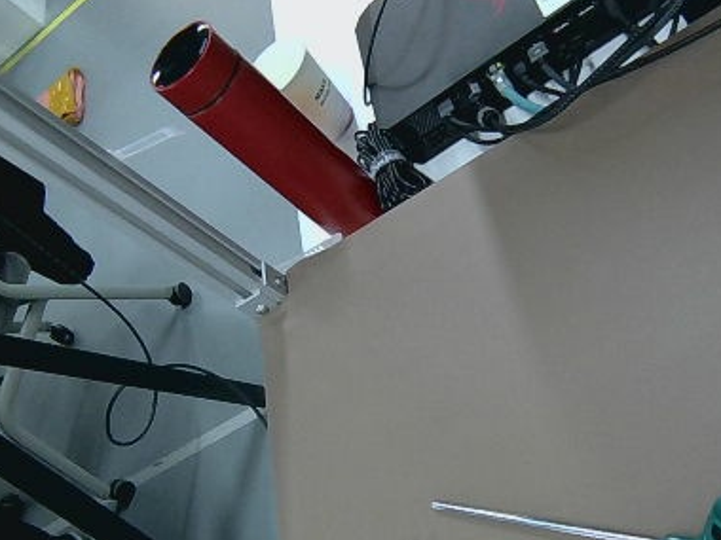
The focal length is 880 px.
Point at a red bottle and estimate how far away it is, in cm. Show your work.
Pixel: (264, 120)
Opposite edges: (241, 161), (293, 106)
Size in pixels = sqrt((293 - 241)^2 + (161 - 106)^2) = 76 px
Real size ≈ 6.2 cm
Depth = focal length * real size / size in pixels = 880 * 6.2 / 76 = 71.8 cm
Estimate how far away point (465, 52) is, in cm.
75.9
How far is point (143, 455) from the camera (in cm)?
200.7
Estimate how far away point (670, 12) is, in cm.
57.1
